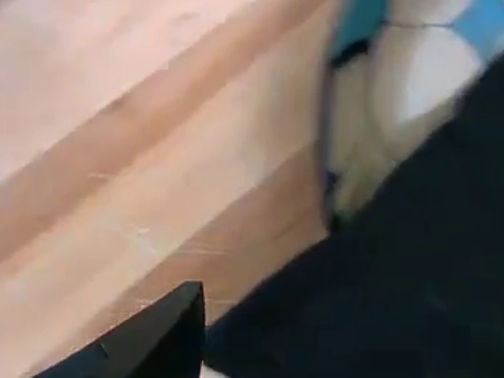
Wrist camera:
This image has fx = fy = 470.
1. How much up or down, in tool terms, separates the jaws' aim from the patterned plate @ (421, 54)?
5.4 centimetres up.
2. Is the patterned plate @ (421, 54) positioned to the left or right of the gripper in this frame?
Right.
3. How much does the wrist need to advance for the fingertips to be even with the patterned plate @ (421, 54)?
6.6 centimetres.
